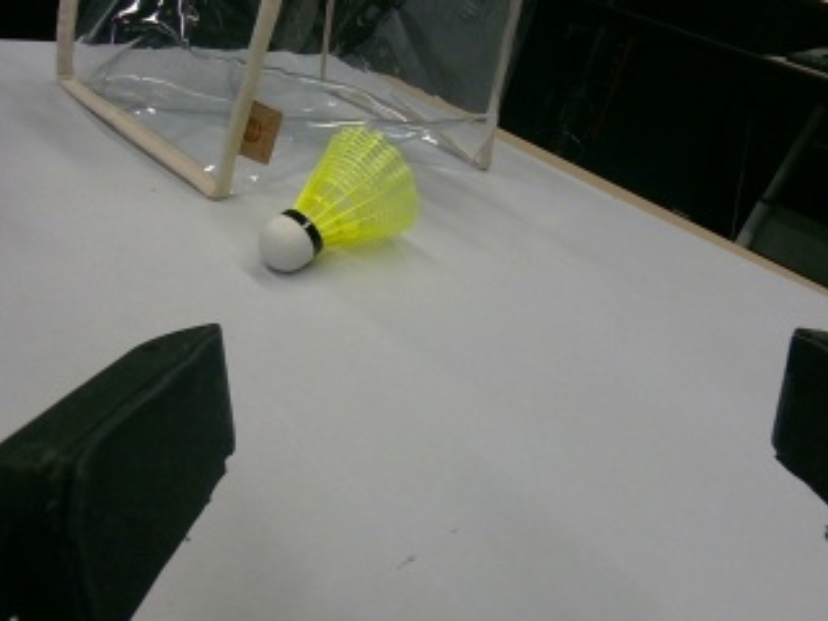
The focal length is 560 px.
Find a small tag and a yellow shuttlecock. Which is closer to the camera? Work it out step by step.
Small tag: pixel (262, 125), depth ≈ 31.4 cm
Yellow shuttlecock: pixel (358, 197), depth ≈ 28.3 cm
Compare the depths: 28.3 < 31.4
Closer: yellow shuttlecock
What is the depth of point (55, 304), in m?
0.221
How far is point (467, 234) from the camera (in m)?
0.360
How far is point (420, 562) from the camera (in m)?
0.169
